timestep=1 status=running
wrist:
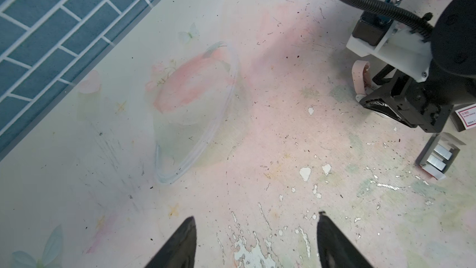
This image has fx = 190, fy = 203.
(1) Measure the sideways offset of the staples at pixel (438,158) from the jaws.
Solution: 288 millimeters to the right
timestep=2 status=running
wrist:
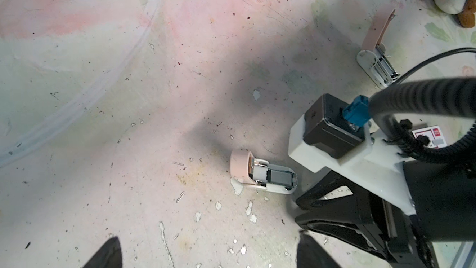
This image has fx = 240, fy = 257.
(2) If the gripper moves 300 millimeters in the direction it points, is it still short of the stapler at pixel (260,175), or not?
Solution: no
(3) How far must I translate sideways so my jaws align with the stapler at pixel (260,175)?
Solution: 56 millimeters to the right
